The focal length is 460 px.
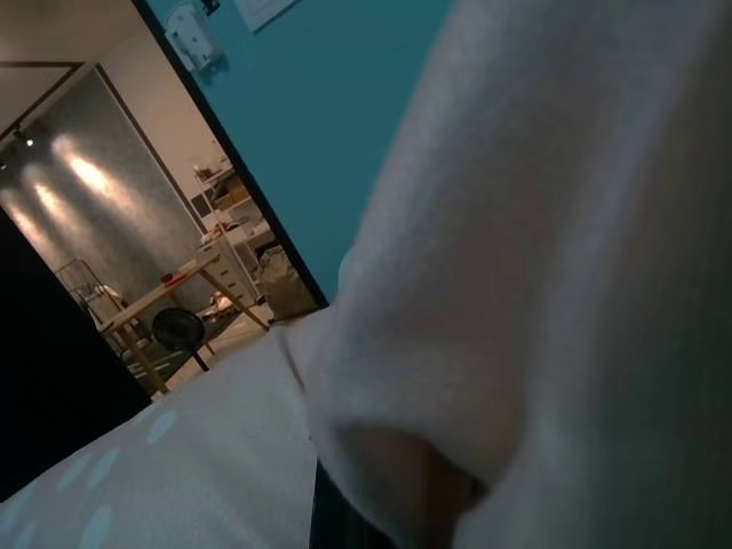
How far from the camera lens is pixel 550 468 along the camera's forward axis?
0.204ft

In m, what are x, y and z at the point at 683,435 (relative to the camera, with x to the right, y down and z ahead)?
(0.041, 0.022, 0.059)

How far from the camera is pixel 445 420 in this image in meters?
0.06

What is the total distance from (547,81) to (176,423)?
0.365ft

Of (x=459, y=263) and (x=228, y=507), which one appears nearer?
(x=459, y=263)

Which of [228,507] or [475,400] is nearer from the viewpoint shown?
[475,400]

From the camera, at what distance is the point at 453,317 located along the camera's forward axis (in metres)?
0.06

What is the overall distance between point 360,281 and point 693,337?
1.69 inches

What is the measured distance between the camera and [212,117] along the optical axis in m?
0.78

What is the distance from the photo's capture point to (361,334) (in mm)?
61

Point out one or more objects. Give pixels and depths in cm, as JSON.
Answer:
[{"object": "pillow cloth", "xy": [548, 262], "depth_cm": 6.1}]

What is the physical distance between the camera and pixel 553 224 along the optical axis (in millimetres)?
61

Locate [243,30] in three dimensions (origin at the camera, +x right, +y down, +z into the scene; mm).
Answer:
(-191, -369, 711)

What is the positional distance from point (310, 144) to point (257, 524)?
705 millimetres

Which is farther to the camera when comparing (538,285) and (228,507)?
(228,507)

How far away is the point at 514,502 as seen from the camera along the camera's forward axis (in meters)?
0.06

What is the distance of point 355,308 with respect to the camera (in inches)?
2.43
